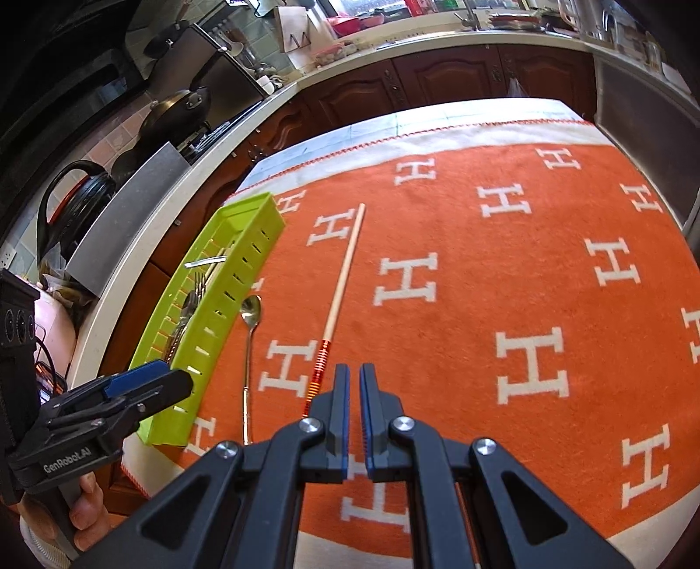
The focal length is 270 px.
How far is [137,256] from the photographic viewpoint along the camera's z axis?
33.5cm

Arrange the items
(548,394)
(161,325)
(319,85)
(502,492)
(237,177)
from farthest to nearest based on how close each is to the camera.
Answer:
(319,85)
(237,177)
(161,325)
(548,394)
(502,492)

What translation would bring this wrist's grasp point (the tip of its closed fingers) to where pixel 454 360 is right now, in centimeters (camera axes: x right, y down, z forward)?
(6.3, 0.0, 2.3)

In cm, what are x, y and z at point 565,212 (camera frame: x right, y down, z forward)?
(18.6, -7.7, 16.6)

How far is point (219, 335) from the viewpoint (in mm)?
241

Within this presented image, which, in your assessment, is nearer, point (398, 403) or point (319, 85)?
point (398, 403)

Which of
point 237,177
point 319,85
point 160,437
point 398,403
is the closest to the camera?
point 398,403

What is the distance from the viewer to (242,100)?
2.357 feet

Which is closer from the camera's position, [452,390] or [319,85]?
[452,390]

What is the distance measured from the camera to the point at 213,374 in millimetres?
231

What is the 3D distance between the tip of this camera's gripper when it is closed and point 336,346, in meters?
0.07

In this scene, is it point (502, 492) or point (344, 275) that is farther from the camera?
point (344, 275)

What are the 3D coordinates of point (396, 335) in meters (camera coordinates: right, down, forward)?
(0.031, 0.023, 0.178)

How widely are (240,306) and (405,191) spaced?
0.21 meters

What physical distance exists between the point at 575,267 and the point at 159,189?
0.65 meters

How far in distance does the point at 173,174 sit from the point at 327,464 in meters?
0.61

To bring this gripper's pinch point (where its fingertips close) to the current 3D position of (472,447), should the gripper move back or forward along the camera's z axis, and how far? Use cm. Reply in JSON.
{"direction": "back", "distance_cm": 6.3}

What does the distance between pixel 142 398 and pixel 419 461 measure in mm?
140

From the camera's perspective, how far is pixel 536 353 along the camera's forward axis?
13.1 cm

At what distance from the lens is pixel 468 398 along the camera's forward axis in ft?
0.45

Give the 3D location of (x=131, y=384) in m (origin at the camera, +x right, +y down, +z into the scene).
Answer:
(-0.156, 0.058, 0.136)

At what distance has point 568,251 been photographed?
150 mm

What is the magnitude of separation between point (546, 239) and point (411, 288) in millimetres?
118

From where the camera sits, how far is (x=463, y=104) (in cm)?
34.2

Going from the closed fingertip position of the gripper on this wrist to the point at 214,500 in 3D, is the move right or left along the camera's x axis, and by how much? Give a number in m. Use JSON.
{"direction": "left", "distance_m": 0.034}

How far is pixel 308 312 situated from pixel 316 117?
0.95 metres

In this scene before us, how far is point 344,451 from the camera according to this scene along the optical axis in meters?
0.07
